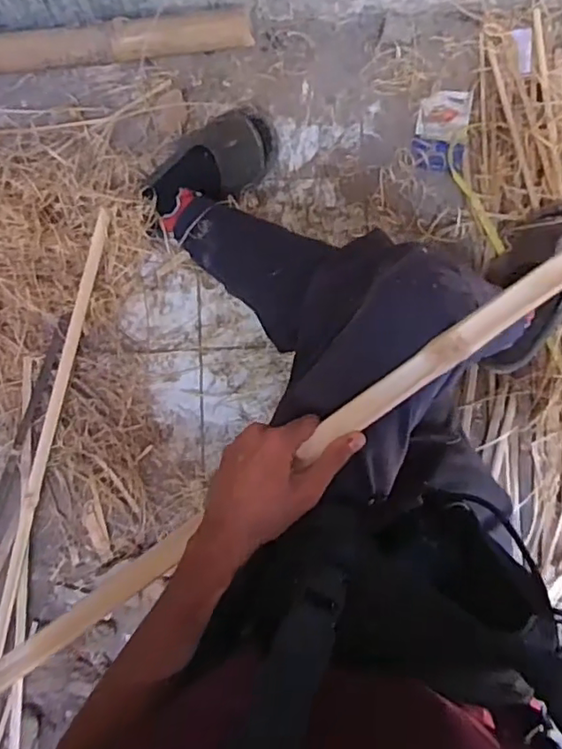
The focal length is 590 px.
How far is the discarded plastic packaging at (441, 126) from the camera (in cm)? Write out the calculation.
Endpoints: (447, 90), (434, 171)
Actual size: about 14.6 cm
Size in the image = sqrt((447 - 434)^2 + (171 - 90)^2) = 82 px
Depth = focal length * actual size / size in the image = 590 * 14.6 / 82 = 105.0 cm
